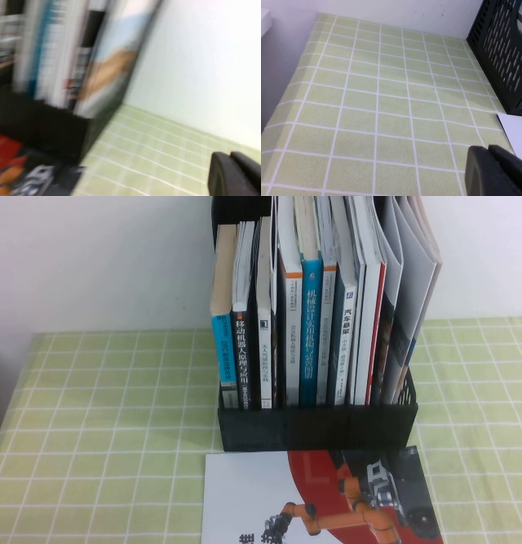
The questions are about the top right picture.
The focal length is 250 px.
Given the point at (454, 72) and the book at (513, 131), return the one farther from the camera.
point at (454, 72)
What's the z-distance of the point at (454, 138) from the camera, in cm?
33.3
Which one's further back, the point at (477, 82) or the point at (420, 159)?
point at (477, 82)
Depth reading at the point at (303, 81), in cm?
35.5
Can you tell how far the point at (466, 71) is from the camera, in cm?
48.2
Depth of the point at (404, 123) from the viewer, in cm?
33.3
Judging from the image, how far is the book at (513, 131) from the point at (454, 72), in cm?
15.1
